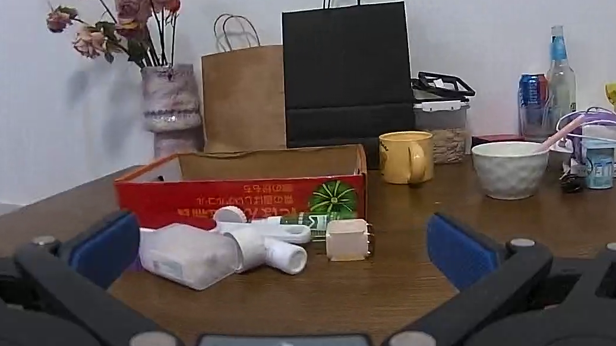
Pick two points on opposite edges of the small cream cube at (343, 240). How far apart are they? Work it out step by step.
Real size ≈ 4.5 cm
Endpoints: (325, 240), (369, 240)
Size in pixels = 369 - 325 = 44 px
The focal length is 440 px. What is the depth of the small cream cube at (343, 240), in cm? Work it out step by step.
Depth = focal length * real size / size in pixels = 440 * 4.5 / 44 = 45.0 cm
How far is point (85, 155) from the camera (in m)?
1.181
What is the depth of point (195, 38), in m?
1.061
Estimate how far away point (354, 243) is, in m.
0.436
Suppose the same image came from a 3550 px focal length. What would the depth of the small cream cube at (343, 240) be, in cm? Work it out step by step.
Depth = focal length * real size / size in pixels = 3550 * 4.5 / 44 = 363.1 cm
